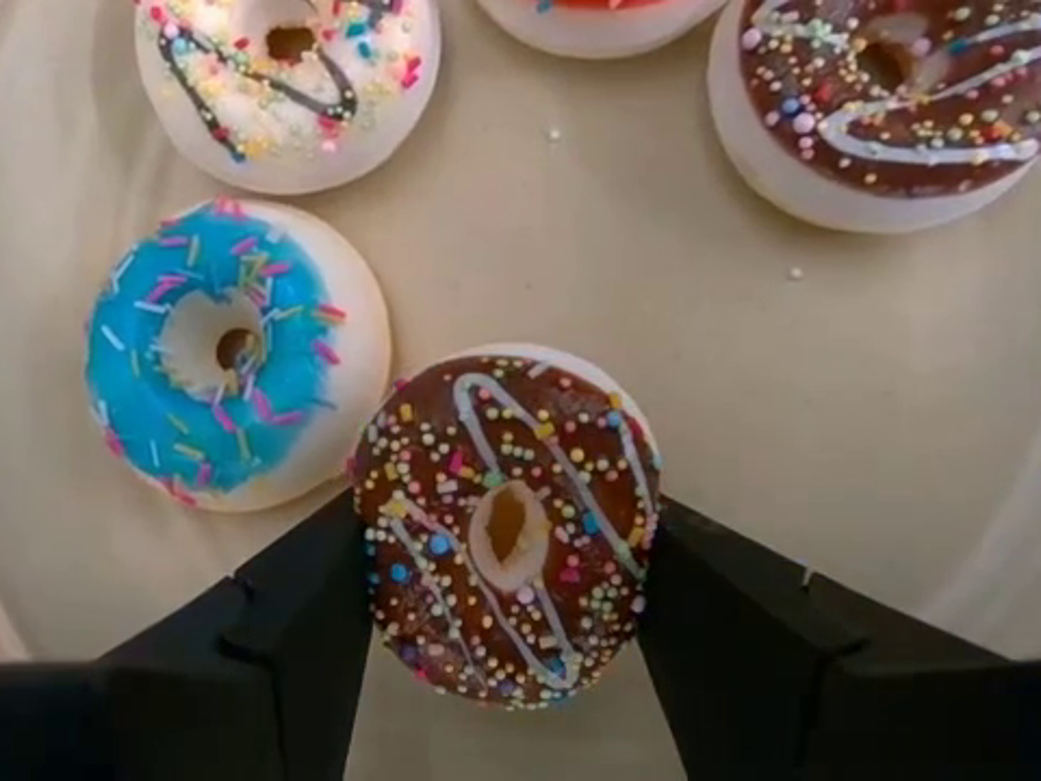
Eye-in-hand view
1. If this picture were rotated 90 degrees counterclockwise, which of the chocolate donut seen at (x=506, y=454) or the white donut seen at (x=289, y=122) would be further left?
The white donut
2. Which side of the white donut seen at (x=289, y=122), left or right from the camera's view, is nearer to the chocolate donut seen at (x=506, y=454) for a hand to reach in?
Right
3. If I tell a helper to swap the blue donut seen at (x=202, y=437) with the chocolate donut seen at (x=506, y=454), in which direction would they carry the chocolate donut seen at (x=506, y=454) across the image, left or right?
Left
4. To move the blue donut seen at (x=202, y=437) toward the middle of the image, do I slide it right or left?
Right
